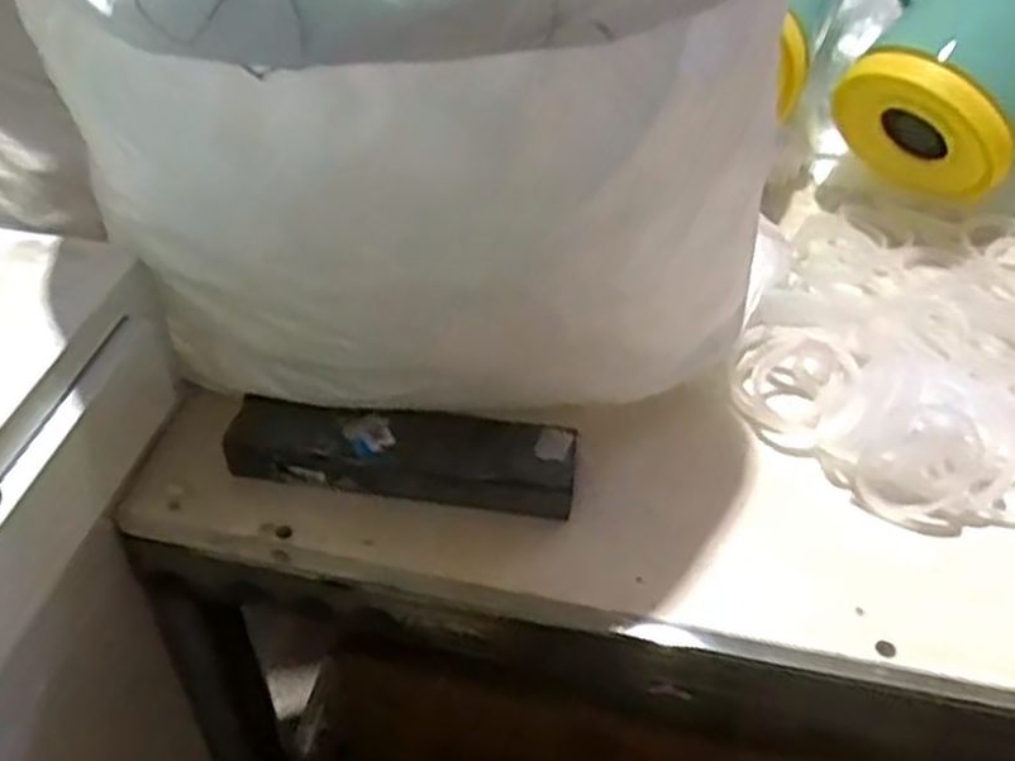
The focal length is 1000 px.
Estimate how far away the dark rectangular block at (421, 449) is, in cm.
59.2
